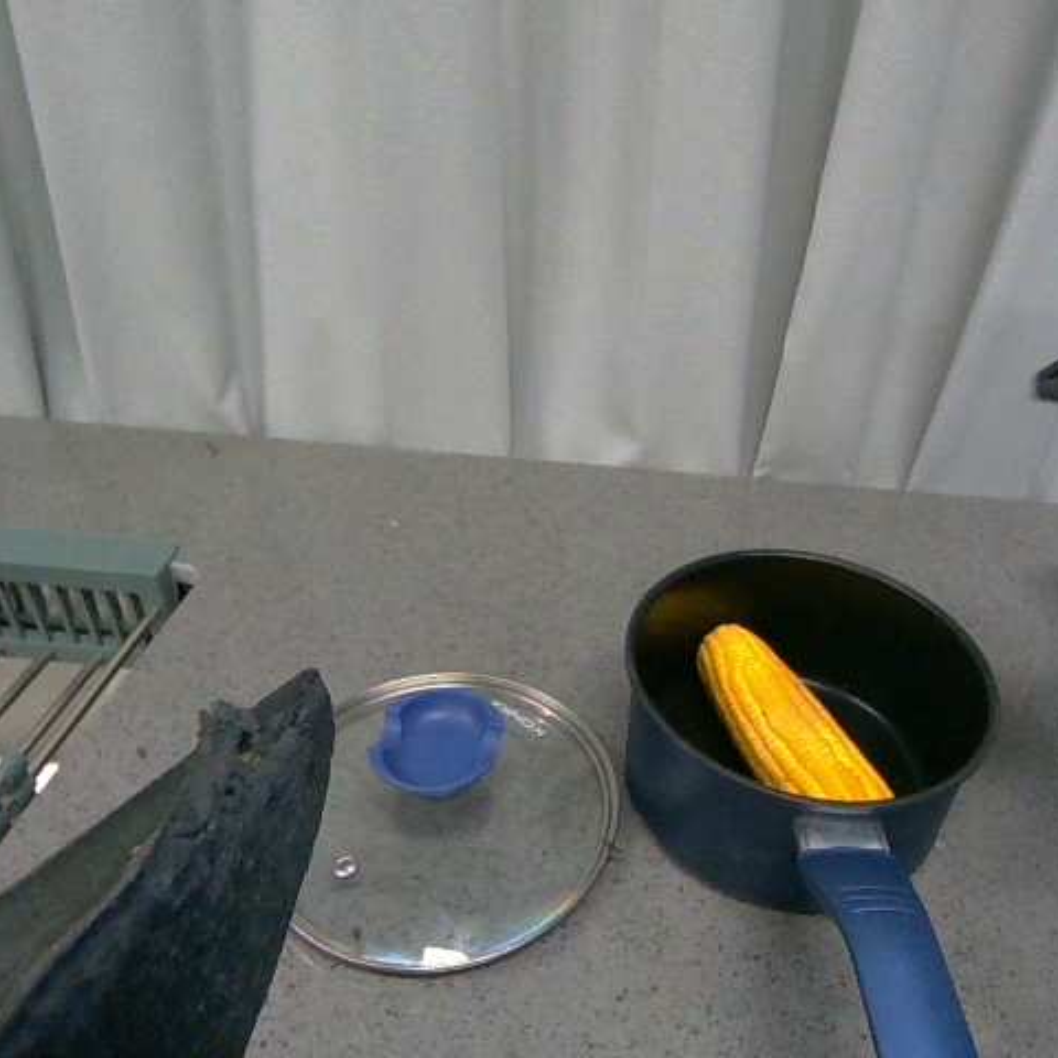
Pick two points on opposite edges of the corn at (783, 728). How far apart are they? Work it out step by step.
Actual size: about 4.5 cm
Edge pixels: (745, 760), (817, 701)
Size in the image = sqrt((817 - 745)^2 + (760 - 701)^2) = 93 px
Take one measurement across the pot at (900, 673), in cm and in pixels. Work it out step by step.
Actual size: about 14.4 cm
Edge pixels: (628, 790), (947, 811)
Size in the image = sqrt((947 - 628)^2 + (811 - 790)^2) = 320 px
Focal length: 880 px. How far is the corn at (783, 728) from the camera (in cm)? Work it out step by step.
Distance from the camera = focal length * actual size / size in the image = 880 * 4.5 / 93 = 42.6 cm
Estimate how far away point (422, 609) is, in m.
0.554
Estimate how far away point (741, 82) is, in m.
0.550
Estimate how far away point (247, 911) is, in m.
0.080
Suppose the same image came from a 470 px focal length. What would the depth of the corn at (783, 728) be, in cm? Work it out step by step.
Distance from the camera = focal length * actual size / size in the image = 470 * 4.5 / 93 = 22.7 cm
